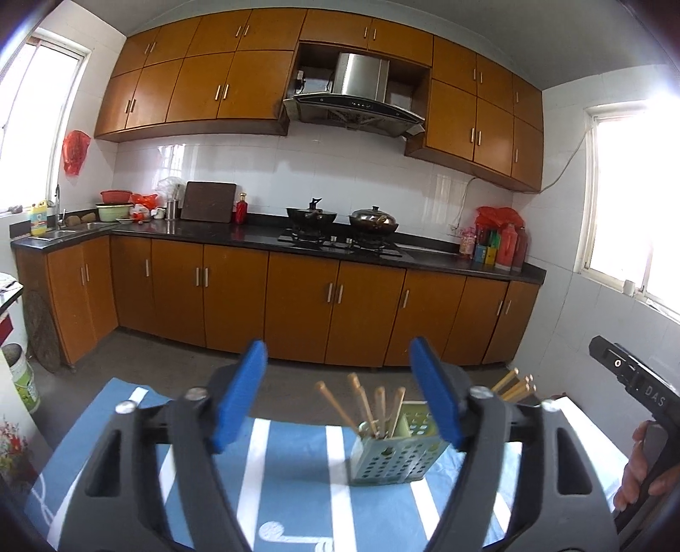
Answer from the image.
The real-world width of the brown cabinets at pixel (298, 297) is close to 38 centimetres.
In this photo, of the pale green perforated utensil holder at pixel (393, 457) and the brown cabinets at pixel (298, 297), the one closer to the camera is the pale green perforated utensil holder.
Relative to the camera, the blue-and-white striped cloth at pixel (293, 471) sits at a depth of 32 centimetres.
